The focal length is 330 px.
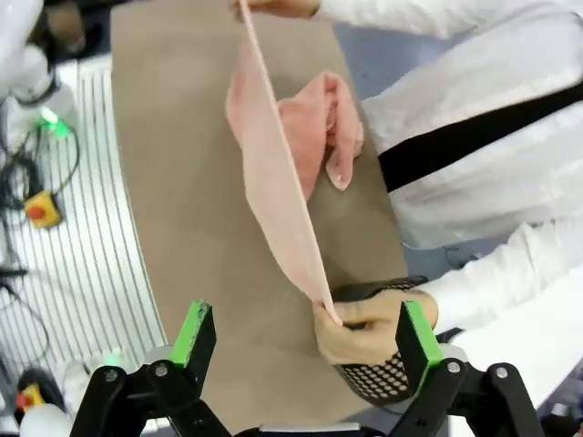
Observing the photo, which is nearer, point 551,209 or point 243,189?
point 551,209

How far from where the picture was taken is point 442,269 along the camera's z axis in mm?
1900

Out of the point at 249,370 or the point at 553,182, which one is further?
the point at 249,370

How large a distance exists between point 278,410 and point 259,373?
110 mm

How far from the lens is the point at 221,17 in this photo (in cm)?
72.6

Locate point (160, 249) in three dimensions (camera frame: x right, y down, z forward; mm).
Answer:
(-276, 54, 644)

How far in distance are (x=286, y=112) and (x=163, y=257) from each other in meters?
0.42

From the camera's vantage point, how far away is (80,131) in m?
0.73

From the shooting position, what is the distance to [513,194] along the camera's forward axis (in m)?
0.49

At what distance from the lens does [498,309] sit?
0.40 m

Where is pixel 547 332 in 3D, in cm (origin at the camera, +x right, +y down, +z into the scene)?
(102.3, 44.0, 99.1)

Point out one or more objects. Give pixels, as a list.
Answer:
- towel [273, 174]

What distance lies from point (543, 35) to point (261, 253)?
687 mm

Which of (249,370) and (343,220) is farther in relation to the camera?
(343,220)

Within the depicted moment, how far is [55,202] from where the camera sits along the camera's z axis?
0.70m

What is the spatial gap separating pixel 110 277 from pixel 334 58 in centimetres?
81.0

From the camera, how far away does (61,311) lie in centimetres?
67.9

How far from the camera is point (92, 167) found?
0.74 metres
